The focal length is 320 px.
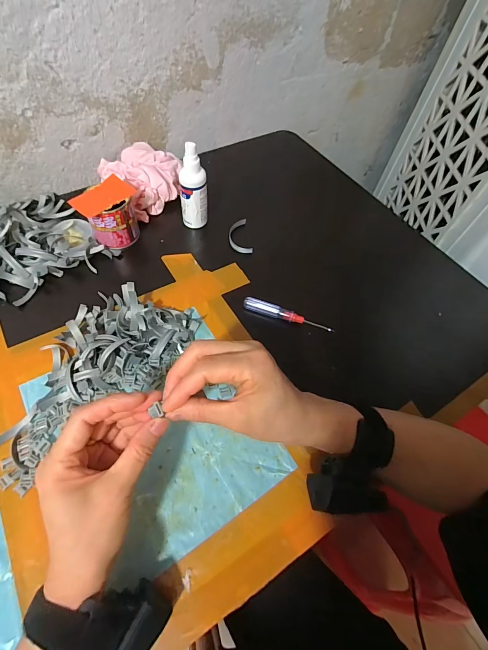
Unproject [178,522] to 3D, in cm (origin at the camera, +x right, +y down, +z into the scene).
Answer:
(-6.2, 18.5, 31.0)

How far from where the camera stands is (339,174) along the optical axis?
2.078ft

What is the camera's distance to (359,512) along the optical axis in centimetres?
28.7

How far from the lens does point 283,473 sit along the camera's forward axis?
0.34 m

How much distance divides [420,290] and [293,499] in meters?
0.42

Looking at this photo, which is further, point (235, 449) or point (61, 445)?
point (235, 449)

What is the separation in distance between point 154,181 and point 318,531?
1.641 ft

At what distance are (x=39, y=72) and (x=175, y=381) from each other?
451 millimetres

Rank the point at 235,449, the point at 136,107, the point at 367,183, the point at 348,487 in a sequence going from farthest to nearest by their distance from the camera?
the point at 367,183 > the point at 136,107 > the point at 235,449 > the point at 348,487

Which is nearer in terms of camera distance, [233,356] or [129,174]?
[233,356]

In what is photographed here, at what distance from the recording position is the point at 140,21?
1.329ft

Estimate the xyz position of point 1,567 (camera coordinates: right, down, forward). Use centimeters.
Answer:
(-21.0, 20.8, 28.0)

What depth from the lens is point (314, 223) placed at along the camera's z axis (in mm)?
696

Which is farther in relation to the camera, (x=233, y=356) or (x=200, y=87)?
(x=200, y=87)

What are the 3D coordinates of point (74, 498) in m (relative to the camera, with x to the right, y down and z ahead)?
(-0.115, 0.117, 0.219)

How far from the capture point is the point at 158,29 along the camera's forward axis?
0.42m

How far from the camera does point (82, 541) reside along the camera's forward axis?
8.52 inches

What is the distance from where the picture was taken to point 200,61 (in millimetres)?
486

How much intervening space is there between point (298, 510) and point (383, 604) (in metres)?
0.67

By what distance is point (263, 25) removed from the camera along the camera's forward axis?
495mm

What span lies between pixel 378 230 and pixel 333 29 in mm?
380

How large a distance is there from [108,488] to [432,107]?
2.981 feet

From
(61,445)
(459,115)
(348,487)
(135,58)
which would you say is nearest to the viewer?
(61,445)
